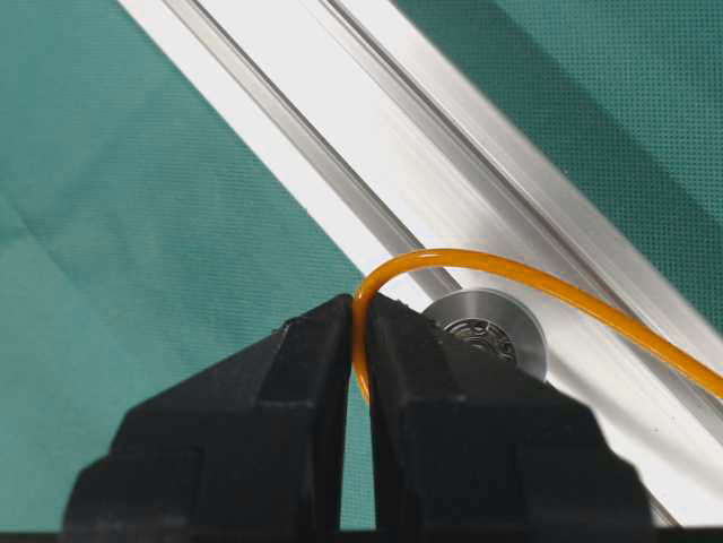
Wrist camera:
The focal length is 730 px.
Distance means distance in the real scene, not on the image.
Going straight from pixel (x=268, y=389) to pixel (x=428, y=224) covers 124 mm.
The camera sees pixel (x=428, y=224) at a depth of 207 mm.
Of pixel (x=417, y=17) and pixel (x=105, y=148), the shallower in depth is pixel (x=417, y=17).
